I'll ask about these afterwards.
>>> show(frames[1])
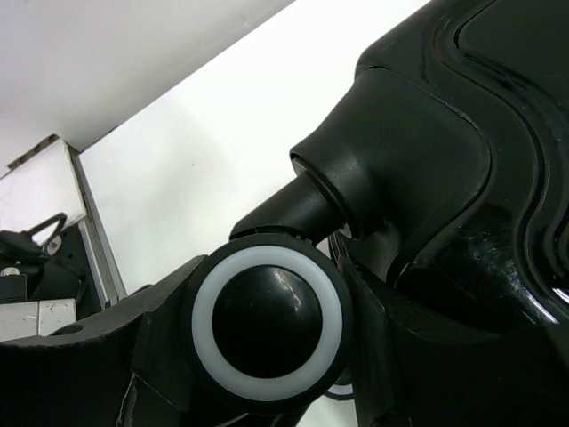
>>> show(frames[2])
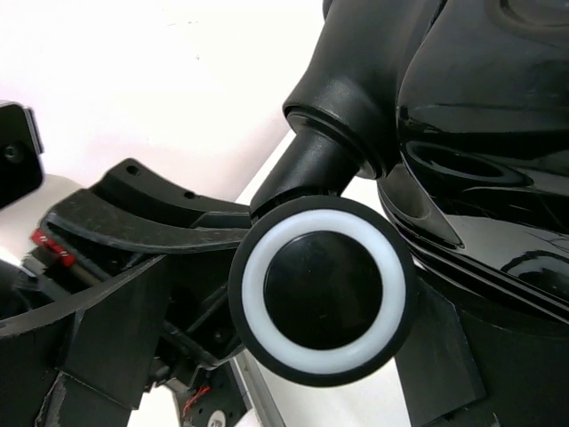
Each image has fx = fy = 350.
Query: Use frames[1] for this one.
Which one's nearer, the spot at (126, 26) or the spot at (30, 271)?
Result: spot at (30, 271)
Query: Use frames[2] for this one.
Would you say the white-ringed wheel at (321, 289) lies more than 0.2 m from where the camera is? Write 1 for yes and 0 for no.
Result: 0
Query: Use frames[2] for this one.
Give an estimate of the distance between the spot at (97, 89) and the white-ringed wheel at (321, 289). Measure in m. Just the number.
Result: 0.575
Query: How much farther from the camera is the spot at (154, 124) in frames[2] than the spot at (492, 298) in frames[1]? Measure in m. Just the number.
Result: 0.495
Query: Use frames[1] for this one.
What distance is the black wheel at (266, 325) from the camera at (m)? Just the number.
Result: 0.104
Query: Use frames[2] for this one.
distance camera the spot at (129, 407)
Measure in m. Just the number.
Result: 0.109
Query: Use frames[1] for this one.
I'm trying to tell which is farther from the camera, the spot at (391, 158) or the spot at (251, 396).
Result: spot at (391, 158)
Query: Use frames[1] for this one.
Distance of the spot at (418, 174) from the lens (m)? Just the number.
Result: 0.116
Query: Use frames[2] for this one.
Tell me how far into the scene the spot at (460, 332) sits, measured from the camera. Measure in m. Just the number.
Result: 0.079
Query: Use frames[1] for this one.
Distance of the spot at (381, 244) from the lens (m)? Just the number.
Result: 0.125
